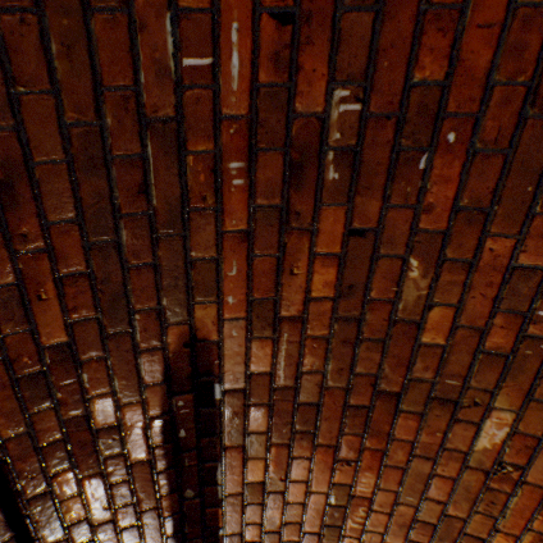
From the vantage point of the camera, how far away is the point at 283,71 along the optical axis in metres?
1.00

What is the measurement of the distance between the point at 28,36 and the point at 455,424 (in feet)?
5.75

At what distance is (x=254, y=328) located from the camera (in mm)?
1371

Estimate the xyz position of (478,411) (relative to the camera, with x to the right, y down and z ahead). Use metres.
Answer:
(0.71, 0.49, 1.54)

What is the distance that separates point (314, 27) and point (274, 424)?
1.33 meters

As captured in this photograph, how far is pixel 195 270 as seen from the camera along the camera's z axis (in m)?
1.22

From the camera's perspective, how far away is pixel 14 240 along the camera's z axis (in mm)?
980

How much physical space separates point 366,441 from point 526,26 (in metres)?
1.41

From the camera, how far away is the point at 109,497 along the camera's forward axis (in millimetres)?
1576

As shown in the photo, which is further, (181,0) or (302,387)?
(302,387)

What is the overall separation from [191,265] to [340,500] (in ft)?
4.40

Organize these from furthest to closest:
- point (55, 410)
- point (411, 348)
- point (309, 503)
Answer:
point (309, 503)
point (411, 348)
point (55, 410)

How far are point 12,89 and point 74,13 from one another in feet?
0.70

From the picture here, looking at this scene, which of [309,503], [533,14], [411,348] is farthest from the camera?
[309,503]

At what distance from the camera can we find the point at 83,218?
1030mm

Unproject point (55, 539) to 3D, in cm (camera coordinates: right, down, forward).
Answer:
(-86, 107, 154)

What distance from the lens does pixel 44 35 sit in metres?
0.82

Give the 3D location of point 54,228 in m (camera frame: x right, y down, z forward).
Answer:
(-0.57, -0.11, 1.01)

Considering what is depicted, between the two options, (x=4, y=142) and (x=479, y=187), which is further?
(x=479, y=187)

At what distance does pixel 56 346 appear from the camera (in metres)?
1.17

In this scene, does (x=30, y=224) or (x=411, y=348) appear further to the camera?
(x=411, y=348)

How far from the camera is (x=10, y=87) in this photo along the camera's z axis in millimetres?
833

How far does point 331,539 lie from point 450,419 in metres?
0.95
